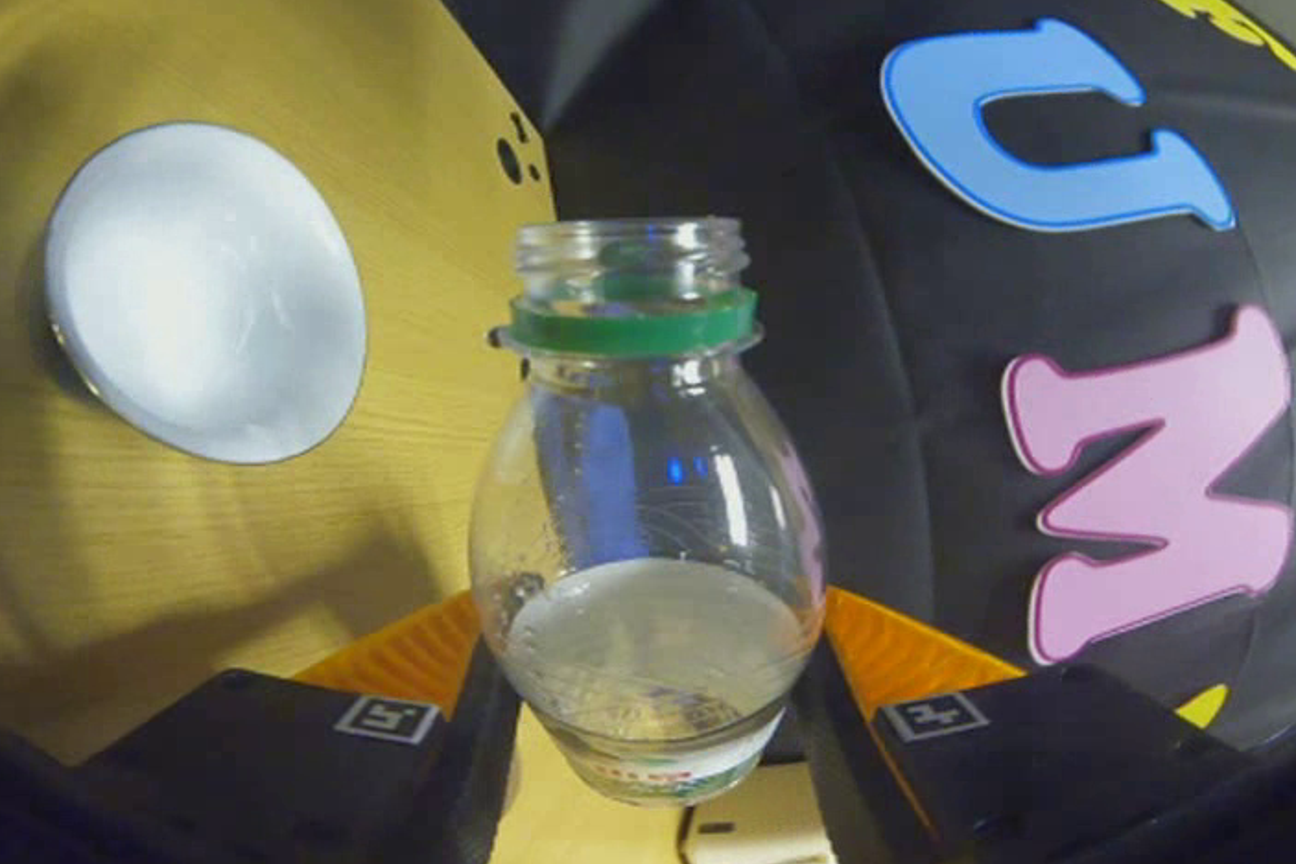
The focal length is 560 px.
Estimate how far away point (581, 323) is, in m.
0.078
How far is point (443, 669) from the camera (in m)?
0.091
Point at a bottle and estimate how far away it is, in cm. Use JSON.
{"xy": [644, 522], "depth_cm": 8.4}
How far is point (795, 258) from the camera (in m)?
0.449
